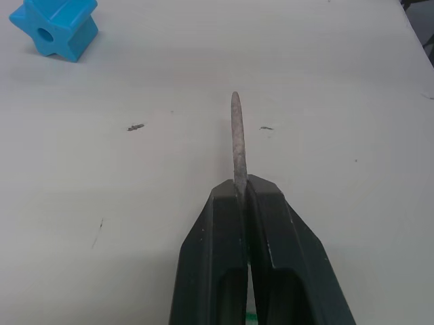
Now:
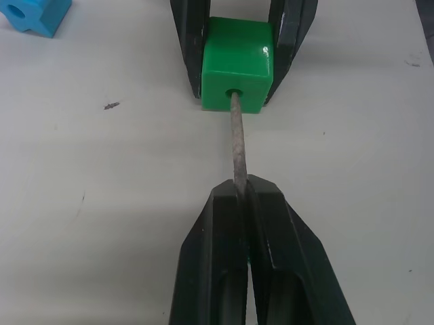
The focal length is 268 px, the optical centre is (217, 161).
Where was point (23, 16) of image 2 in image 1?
[51, 40]
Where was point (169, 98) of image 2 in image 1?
[196, 122]
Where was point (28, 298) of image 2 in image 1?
out of view
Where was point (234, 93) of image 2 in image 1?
moved
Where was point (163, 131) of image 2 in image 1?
[190, 154]
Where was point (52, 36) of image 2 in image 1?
[76, 61]
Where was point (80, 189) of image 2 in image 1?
[98, 215]
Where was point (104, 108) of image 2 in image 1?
[128, 130]
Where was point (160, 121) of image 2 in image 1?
[187, 144]
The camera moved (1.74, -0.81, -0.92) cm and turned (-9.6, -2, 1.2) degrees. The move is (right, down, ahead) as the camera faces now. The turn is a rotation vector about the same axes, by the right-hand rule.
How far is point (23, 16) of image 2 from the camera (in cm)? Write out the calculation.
Same point in image 1: (51, 40)
Lens distortion: small
Corrected for the turn = (51, 40) rotated by (9.6, 2, -1.2) degrees = (46, -12)
Shift in y = -12 − 16 = -28 px
Pixels from centre = -12 − 161 = -173 px
Depth = (focal length × move down − pixels from centre × move ahead) / shift = (268 × (-0.81) − (-173) × (-0.92)) / (-28) = (-217.08 − 159.16) / (-28) = -376.24 / (-28) = 13.4 cm
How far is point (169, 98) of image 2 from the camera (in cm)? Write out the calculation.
Same point in image 1: (196, 122)
Lens distortion: small
Corrected for the turn = (196, 122) rotated by (9.6, 2, -1.2) degrees = (203, 75)
Shift in x = 203 − 169 = 34 px
Pixels from centre = 203 − 217 = -14 px
Depth = (focal length × move right − pixels from centre × move ahead) / shift = (268 × 1.74 − (-14) × (-0.92)) / 34 = (466.32 − 12.88) / 34 = 453.44 / 34 = 13.3 cm
